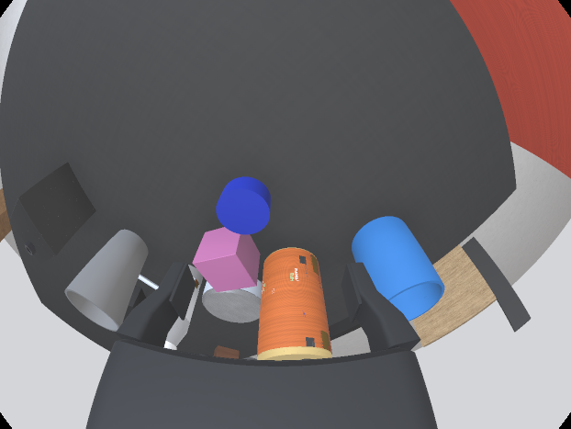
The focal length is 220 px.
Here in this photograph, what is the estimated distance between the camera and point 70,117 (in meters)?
0.138

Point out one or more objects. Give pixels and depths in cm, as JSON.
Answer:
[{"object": "cylinder", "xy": [244, 206], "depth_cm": 18.1}, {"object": "cup", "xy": [109, 280], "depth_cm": 16.3}, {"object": "block", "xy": [228, 260], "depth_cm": 18.5}, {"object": "mug", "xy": [397, 265], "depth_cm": 16.4}, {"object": "can", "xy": [233, 303], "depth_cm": 24.7}]

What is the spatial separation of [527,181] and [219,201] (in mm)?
2559

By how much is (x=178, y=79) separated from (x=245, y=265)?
0.176 meters

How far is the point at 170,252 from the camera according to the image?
0.807ft

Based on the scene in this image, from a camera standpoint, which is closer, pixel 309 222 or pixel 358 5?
pixel 358 5

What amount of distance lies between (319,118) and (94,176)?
0.257 m

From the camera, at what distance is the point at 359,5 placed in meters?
0.105

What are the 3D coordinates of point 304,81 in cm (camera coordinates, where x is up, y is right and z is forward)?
(10.4, 1.5, 14.6)

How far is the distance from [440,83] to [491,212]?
22.0 centimetres

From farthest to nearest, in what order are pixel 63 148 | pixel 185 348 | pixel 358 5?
pixel 185 348 > pixel 63 148 > pixel 358 5

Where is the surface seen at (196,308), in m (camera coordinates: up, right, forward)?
(-0.158, -0.150, 0.320)

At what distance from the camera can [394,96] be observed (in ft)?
0.490

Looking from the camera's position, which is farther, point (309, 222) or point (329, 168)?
point (309, 222)

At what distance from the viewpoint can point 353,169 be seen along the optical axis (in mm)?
189

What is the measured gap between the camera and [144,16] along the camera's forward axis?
3.91 inches

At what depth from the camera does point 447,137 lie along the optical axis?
0.543 feet

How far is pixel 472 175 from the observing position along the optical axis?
18.8cm
